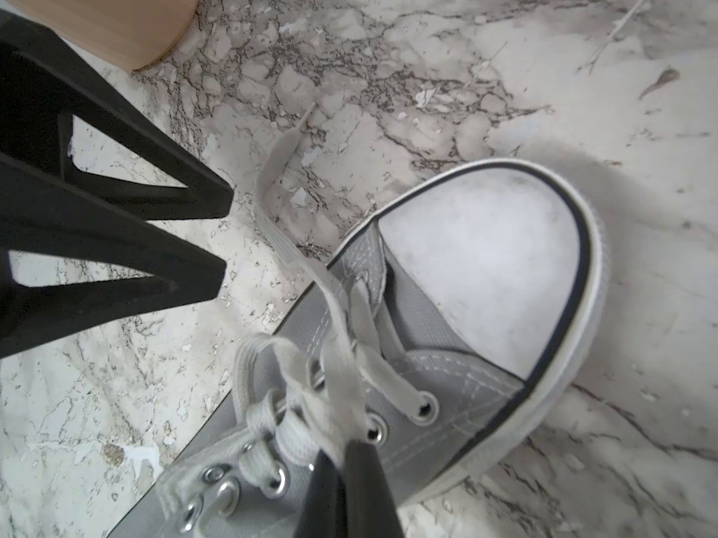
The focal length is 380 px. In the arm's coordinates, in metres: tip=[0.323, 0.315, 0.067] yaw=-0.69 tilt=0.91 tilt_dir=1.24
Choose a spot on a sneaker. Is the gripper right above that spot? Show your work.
Sneaker: at (426, 351)
Going straight down, the gripper lands at: (405, 451)
Gap right in the picture ≈ 0.020 m
Gap up in the picture ≈ 0.028 m
Picture right, in the arm's axes = (cos(yaw), sin(yaw)) = (cos(-0.69), sin(-0.69)) = (0.771, -0.637)
Picture up, in the arm's axes = (-sin(yaw), cos(yaw)) = (0.637, 0.771)
Move = gap right × picture right + gap up × picture up = 0.020 × (0.771, -0.637) + 0.028 × (0.637, 0.771) = (0.033, 0.009) m
Target = tip + move = (0.323, 0.315) + (0.033, 0.009) = (0.356, 0.324) m
Length of the move = √(0.033² + 0.009²) = 0.034 m
Lined up (within 0.02 m)? 0.034 ≥ 0.02, so no
